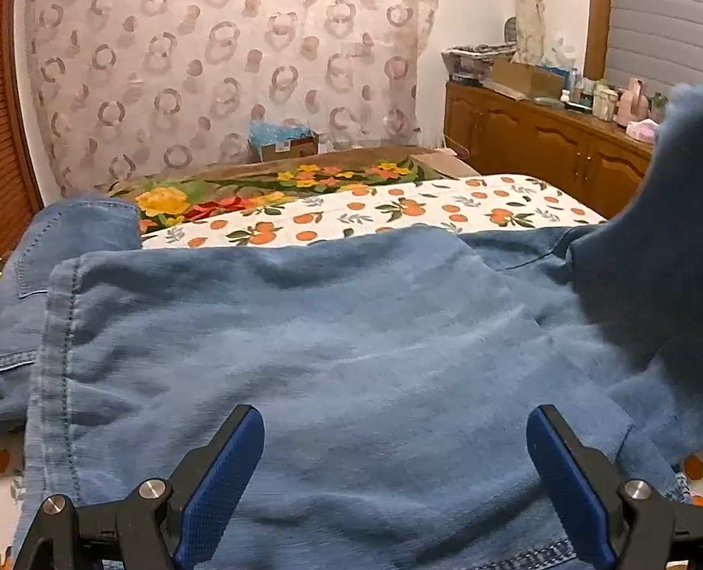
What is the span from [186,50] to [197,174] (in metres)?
0.83

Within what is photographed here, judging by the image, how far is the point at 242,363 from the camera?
190mm

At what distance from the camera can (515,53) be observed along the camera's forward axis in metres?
1.68

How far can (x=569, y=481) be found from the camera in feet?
0.23

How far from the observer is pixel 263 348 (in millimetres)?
201

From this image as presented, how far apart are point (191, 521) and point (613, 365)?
0.21 meters

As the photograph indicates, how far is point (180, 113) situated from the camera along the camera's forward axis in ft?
5.54

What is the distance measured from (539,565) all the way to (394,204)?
0.37 metres

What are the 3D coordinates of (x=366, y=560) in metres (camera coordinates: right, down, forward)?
(0.003, 0.099, 0.114)

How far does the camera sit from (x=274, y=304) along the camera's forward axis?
0.762ft

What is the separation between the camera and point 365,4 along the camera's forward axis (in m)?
1.63

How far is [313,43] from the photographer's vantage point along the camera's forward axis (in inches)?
66.96

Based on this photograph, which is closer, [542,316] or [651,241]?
[651,241]

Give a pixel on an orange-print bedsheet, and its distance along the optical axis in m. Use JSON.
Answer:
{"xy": [403, 205], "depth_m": 0.414}

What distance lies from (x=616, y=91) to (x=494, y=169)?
75.9cm

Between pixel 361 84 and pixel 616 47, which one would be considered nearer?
pixel 616 47

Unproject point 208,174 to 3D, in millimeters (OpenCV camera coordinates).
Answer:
(-522, -400, 1293)

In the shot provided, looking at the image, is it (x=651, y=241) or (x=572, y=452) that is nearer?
(x=572, y=452)
